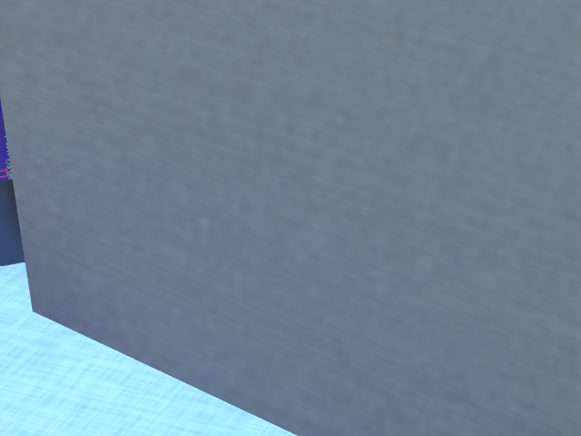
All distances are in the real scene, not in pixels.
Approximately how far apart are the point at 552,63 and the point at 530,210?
0.044 m

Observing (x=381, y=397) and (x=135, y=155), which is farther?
(x=135, y=155)

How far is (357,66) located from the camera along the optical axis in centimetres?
41.1

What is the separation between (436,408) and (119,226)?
0.466 ft

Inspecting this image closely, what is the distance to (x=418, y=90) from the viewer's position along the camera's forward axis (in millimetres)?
400

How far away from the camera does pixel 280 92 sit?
436 millimetres

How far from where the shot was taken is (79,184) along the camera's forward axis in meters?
0.524

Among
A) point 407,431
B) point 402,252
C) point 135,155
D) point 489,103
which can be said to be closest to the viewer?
point 489,103

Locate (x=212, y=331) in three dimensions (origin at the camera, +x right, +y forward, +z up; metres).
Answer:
(-0.027, 0.505, -0.040)

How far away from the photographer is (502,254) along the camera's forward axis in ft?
1.320

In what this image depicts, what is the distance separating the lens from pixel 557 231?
1.267 ft

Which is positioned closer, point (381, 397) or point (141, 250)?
point (381, 397)

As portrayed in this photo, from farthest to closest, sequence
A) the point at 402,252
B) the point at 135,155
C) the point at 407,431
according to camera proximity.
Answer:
the point at 135,155, the point at 407,431, the point at 402,252

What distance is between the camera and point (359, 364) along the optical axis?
460 mm

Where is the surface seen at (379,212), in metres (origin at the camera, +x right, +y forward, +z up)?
(0.027, 0.428, 0.002)

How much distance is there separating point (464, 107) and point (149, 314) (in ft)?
0.592

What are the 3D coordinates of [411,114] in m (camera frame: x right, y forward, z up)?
(0.034, 0.405, 0.029)

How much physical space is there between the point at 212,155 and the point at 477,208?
10.4 centimetres

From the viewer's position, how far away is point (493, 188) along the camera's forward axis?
15.56 inches

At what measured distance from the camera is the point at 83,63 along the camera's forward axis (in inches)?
19.49

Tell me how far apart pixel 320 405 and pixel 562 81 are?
0.162 meters

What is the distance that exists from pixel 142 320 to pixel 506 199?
18.3 centimetres
